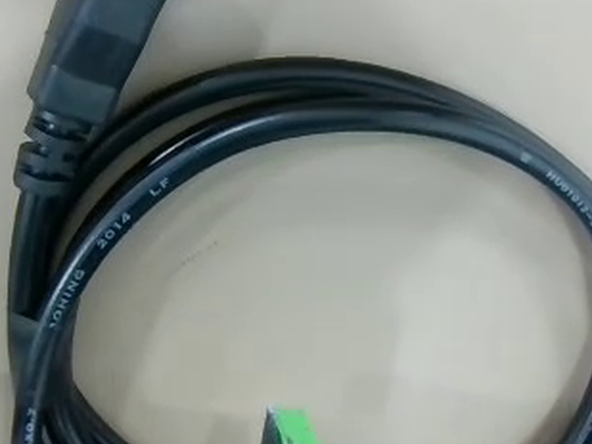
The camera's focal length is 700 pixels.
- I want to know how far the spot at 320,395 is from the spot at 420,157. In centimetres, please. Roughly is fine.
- Estimated: 6 cm.
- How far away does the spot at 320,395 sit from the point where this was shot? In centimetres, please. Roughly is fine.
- I'd say 17 cm.
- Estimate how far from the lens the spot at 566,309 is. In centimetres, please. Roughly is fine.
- That's 15 cm.
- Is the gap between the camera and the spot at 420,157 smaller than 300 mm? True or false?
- true
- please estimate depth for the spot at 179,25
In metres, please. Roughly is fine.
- It's roughly 0.15 m from the lens.
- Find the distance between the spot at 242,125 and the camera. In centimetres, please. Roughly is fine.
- Approximately 14 cm.
